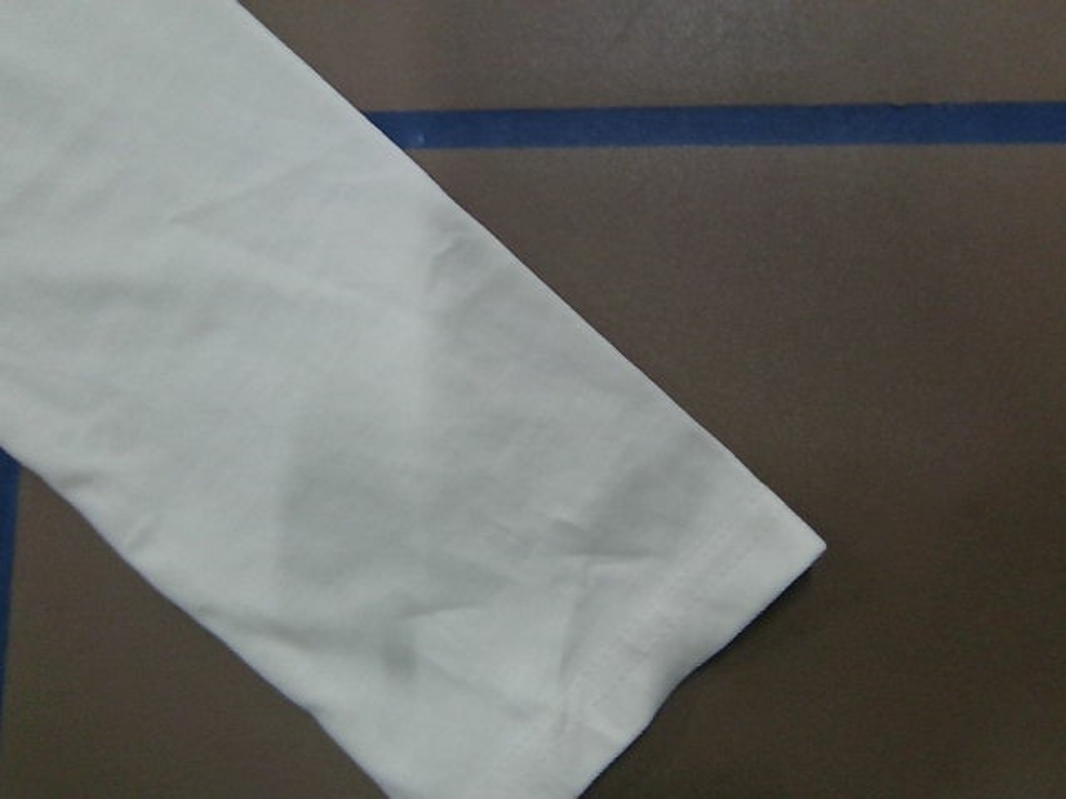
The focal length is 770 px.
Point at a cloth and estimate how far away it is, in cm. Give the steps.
Position in the image: (302, 390)
Edge pixels: (142, 573), (467, 216)
Apparent size = √((467 − 142)² + (573 − 216)²) = 483 px
Physical size ≈ 12.6 cm
Distance = focal length × physical size ÷ apparent size = 770 × 12.6 ÷ 483 = 20.1 cm
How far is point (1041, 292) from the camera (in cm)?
18.1
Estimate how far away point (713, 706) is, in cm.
18.5
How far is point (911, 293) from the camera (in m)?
0.18
